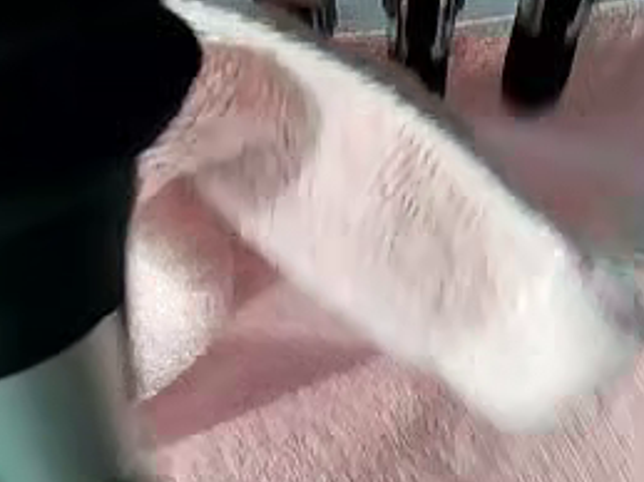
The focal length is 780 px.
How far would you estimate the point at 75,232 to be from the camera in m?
0.073

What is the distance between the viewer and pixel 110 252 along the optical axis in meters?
0.081

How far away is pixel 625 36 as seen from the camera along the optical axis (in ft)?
0.929

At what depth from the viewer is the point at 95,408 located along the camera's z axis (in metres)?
0.097

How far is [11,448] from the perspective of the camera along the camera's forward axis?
0.091 meters

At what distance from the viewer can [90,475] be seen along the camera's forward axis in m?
0.105

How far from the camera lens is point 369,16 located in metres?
0.305
